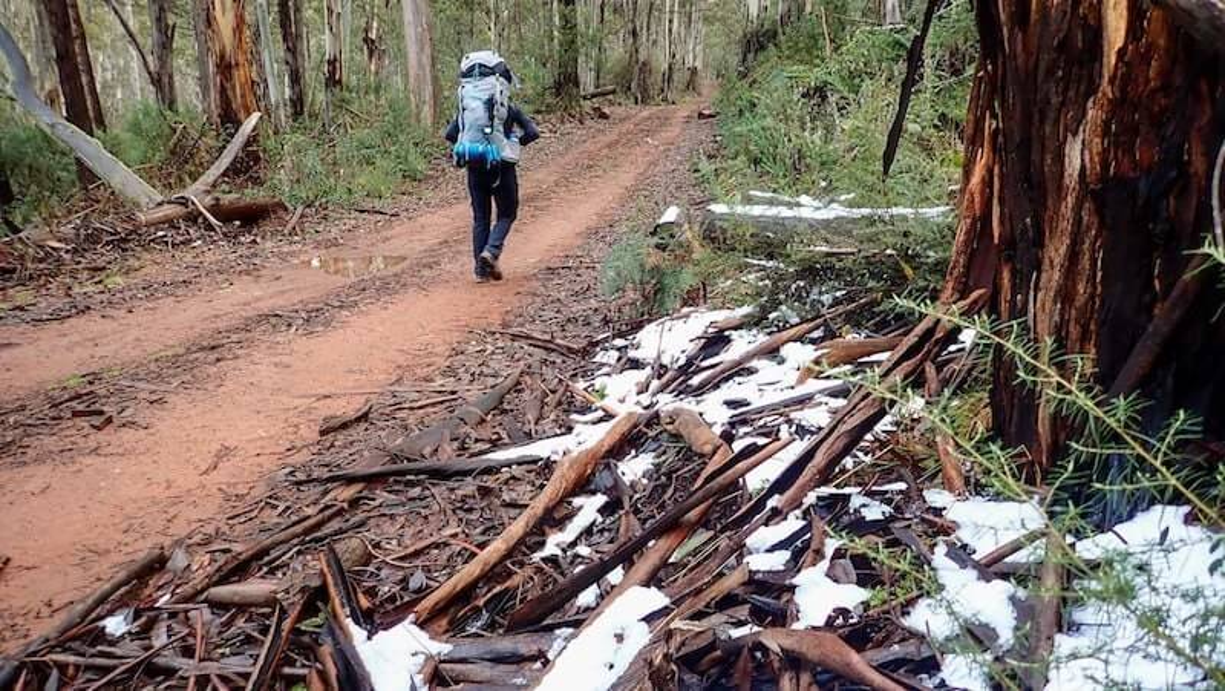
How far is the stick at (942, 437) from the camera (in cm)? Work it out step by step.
Edges: (926, 362), (957, 495)
Real size ~ 38.4 cm
Apparent size = sqrt((957 - 926)**2 + (495 - 362)**2) = 137 px
Focal length ~ 780 px
Depth = focal length * real size / apparent size = 780 * 38.4 / 137 = 218.6 cm
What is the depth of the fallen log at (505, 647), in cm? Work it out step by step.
Edges: (445, 653), (552, 647)
Real size ~ 31.6 cm
Apparent size = sqrt((552 - 445)**2 + (653 - 647)**2) = 107 px
Depth = focal length * real size / apparent size = 780 * 31.6 / 107 = 230.4 cm
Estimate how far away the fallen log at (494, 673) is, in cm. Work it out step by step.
Edges: (437, 672), (538, 675)
Real size ~ 29.0 cm
Apparent size = sqrt((538 - 437)**2 + (675 - 672)**2) = 101 px
Depth = focal length * real size / apparent size = 780 * 29.0 / 101 = 224.0 cm
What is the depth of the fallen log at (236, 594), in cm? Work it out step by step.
Edges: (201, 595), (282, 594)
Real size ~ 30.5 cm
Apparent size = sqrt((282 - 201)**2 + (595 - 594)**2) = 81 px
Depth = focal length * real size / apparent size = 780 * 30.5 / 81 = 293.7 cm
